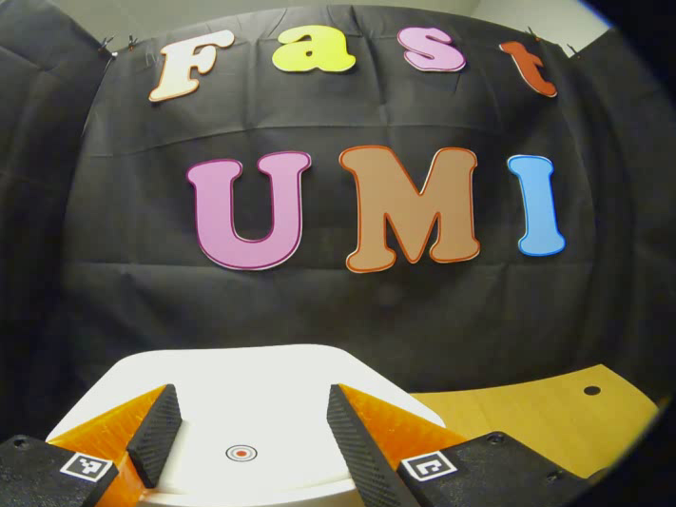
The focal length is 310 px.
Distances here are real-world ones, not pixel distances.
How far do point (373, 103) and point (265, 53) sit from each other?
350 millimetres

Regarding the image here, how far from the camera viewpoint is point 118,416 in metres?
0.09

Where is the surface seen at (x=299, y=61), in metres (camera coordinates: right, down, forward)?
(-0.061, -0.581, 0.650)

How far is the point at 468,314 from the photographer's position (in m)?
0.64

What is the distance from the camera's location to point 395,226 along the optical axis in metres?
0.63

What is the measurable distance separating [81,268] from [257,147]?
1.978 feet

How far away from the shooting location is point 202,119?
63.1 centimetres

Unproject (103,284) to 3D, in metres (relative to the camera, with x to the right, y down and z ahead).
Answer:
(-0.606, 0.098, 0.607)

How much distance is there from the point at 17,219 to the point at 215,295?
0.55 metres

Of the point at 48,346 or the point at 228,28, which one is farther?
the point at 228,28

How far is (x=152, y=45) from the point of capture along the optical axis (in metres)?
0.65

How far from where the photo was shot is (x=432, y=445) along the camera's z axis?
87 mm

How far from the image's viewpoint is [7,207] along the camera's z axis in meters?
0.34

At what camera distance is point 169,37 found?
0.66 meters

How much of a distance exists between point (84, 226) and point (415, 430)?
88.3 centimetres

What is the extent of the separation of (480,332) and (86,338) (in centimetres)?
103.8

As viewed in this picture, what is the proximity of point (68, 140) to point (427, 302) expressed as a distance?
1067 mm

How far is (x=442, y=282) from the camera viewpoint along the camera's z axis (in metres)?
0.64

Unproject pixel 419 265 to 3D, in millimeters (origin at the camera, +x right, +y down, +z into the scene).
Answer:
(180, 30, 641)
